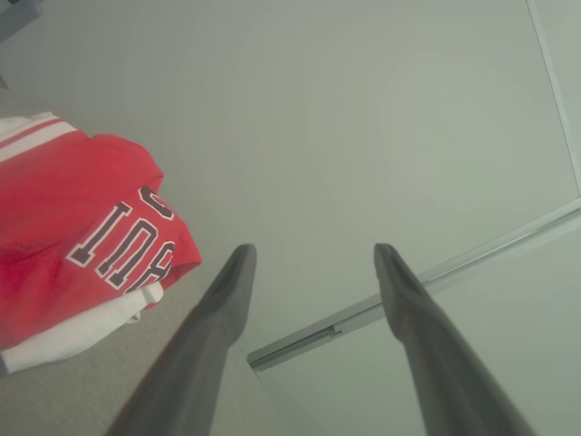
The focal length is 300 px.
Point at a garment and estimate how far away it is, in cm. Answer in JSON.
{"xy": [23, 243], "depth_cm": 16.0}
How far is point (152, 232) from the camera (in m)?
0.243
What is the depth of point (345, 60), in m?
0.662
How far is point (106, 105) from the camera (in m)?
0.651
